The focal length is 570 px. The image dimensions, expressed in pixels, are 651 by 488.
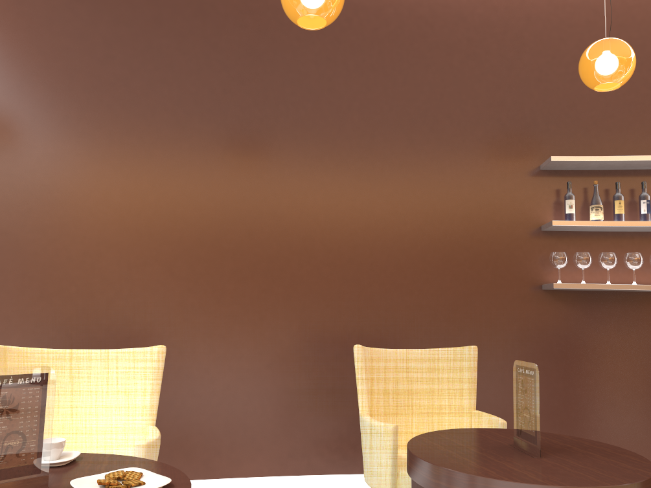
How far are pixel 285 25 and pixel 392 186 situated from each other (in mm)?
1376

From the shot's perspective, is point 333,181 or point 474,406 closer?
point 474,406

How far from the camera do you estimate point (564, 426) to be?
3.94m

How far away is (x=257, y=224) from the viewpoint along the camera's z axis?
391 centimetres

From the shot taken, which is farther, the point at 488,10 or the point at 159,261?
the point at 488,10

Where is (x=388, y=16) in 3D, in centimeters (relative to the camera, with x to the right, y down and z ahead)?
(46, -168, 425)

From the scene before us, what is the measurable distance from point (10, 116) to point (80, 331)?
54.3 inches

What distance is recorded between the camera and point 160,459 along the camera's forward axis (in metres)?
3.59

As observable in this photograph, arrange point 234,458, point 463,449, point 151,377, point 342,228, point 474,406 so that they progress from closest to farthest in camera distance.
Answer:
point 463,449, point 151,377, point 474,406, point 234,458, point 342,228

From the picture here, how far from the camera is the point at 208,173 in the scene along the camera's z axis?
3.86 m

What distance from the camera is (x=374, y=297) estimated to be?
4007mm

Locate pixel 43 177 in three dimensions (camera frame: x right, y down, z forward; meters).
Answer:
(-1.74, -0.41, 3.55)

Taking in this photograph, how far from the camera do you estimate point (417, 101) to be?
4200 millimetres

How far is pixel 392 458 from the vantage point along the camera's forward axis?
8.59ft

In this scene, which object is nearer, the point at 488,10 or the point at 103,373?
the point at 103,373

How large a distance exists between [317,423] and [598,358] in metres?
1.99

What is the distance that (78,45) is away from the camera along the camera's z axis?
3.69m

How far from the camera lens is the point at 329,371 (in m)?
3.90

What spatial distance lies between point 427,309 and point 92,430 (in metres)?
2.32

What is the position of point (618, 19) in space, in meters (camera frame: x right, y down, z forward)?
(2.15, -1.65, 4.22)

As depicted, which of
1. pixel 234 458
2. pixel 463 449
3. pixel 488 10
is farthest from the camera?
pixel 488 10

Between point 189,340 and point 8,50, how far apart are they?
212 cm

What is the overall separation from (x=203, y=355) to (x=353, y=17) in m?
2.63
